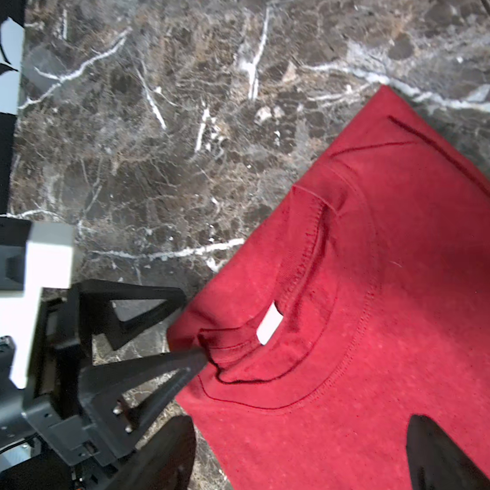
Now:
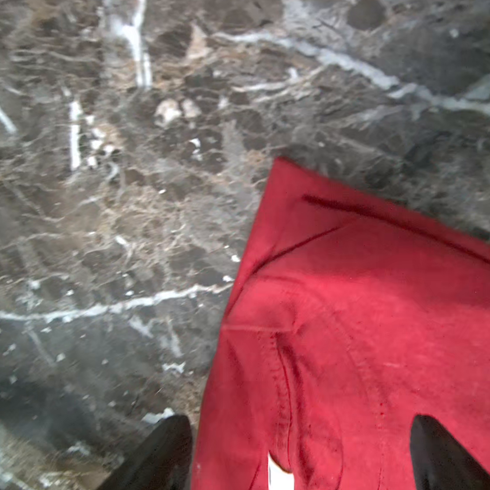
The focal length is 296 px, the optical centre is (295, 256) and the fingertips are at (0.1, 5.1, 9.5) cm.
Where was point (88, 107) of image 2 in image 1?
[214, 112]
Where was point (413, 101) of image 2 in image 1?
[429, 103]
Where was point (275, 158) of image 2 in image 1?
[329, 143]
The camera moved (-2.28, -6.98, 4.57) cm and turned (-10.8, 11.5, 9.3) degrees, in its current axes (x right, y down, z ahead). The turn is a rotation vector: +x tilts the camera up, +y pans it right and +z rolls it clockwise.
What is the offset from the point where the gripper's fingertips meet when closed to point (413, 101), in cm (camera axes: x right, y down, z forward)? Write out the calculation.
Same point in image 1: (429, 103)
Lens distortion: small
Corrected for the turn = (429, 103) rotated by (10.8, -11.5, -9.3) degrees = (343, 20)
Shift in y = 20 - 101 = -81 px
Pixels from centre = 20 - 256 = -236 px
Depth = (focal length * move down - pixels from centre * move ahead) / shift = (296 * (-6.98) - (-236) * 4.57) / (-81) = (-2066.08 - (-1078.52)) / (-81) = -987.56 / (-81) = 12.2 cm
Right of the camera ~ 4.9 cm
Down from the camera ~ -6.0 cm
Offset = (right, down, depth) - fingertips = (4.9, -6.0, 12.2) - (0.1, 5.1, 9.5) = (4.8, -11.1, 2.7) cm
Is that point where the fingertips would close? no
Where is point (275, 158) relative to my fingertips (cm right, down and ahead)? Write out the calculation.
Same point in image 1: (329, 143)
Lens distortion: small
Corrected for the turn = (329, 143) rotated by (10.8, -11.5, -9.3) degrees = (244, 73)
Shift in y = 73 - 158 = -85 px
Pixels from centre = 73 - 256 = -183 px
Depth = (focal length * move down - pixels from centre * move ahead) / shift = (296 * (-6.98) - (-183) * 4.57) / (-85) = (-2066.08 - (-836.31)) / (-85) = -1229.77 / (-85) = 14.5 cm
Right of the camera ~ -1.0 cm
Down from the camera ~ -4.5 cm
Offset = (right, down, depth) - fingertips = (-1.0, -4.5, 14.5) - (0.1, 5.1, 9.5) = (-1.1, -9.6, 5.0) cm
Is that point where the fingertips would close? no
